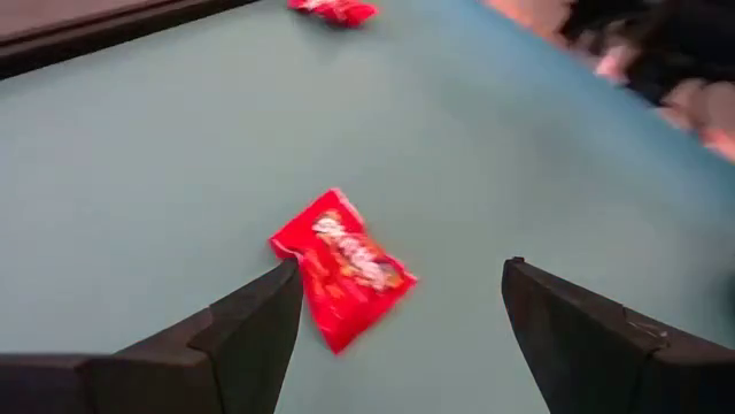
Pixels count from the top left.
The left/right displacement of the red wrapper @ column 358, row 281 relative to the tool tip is 18 mm to the left.
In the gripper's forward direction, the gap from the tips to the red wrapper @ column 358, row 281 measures 99 mm.
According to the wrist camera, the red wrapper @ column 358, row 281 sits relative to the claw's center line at 60 mm down.
